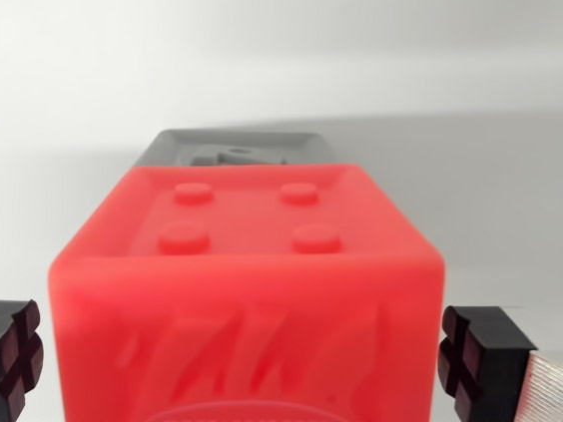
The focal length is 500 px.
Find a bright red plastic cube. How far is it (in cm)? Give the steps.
Pixel: (227, 292)
Edge pixels: (51, 293), (441, 293)
Span in the image = 441 - 51 = 390 px
True span ≈ 5.5 cm
Distance from the camera = focal length × true span / span in the image = 500 × 5.5 / 390 = 7.1 cm
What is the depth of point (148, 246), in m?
0.080
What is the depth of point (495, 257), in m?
0.186
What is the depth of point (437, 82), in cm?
16.7
